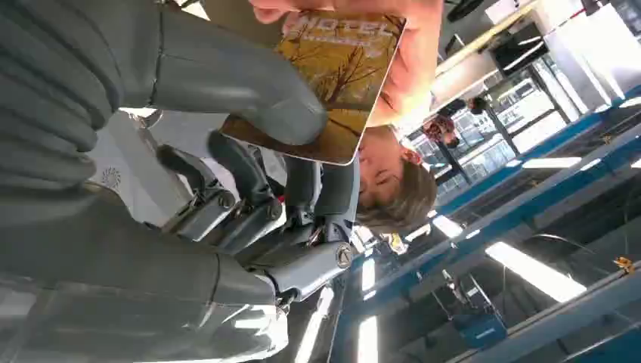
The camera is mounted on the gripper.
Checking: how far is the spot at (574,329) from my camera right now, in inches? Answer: 80.6
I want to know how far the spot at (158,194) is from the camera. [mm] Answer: 1397
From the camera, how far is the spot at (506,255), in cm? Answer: 298.2
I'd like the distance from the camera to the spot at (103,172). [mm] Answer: 1397
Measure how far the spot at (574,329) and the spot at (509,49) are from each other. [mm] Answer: 2278
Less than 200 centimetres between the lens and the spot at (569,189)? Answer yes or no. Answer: no
